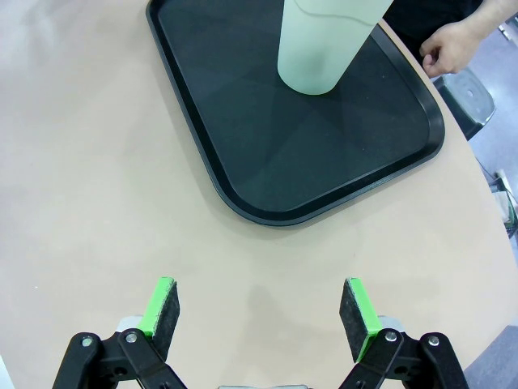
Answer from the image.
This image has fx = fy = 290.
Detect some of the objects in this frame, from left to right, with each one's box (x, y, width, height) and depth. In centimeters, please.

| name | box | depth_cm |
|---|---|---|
| black tray | [146, 0, 298, 225] | 26.7 |
| light green cup | [278, 0, 115, 95] | 20.1 |
| gray stool | [434, 68, 61, 72] | 87.3 |

